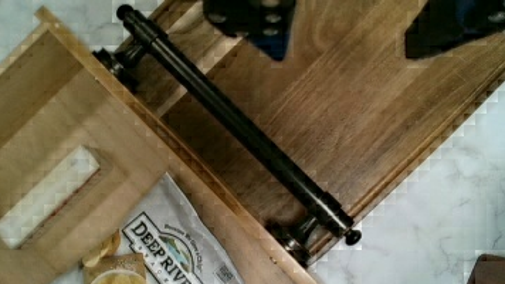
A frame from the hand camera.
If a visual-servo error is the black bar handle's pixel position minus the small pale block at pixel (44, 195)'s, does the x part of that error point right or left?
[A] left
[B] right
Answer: [B]
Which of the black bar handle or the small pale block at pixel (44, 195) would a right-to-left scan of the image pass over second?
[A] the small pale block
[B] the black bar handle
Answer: [A]
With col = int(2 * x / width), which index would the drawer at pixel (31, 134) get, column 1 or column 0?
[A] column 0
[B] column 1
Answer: [A]
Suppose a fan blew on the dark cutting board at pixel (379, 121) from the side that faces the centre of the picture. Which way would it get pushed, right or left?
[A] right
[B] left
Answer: [A]
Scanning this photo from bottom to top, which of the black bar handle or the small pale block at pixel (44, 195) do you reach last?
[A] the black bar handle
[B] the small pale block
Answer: [A]
